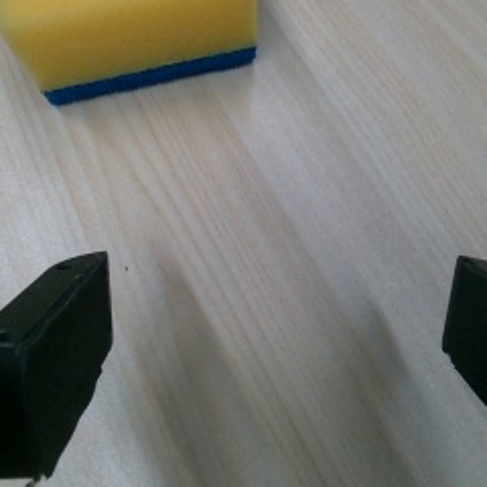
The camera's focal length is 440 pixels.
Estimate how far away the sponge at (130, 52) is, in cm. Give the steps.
True span ≈ 7.0 cm
Opposite edges: (15, 52), (254, 52)
Apparent span = 254 - 15 = 239 px
Depth = focal length × true span / apparent span = 440 × 7.0 / 239 = 12.9 cm
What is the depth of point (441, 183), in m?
0.131
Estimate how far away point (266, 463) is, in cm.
11.3
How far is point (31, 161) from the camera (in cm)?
13.8
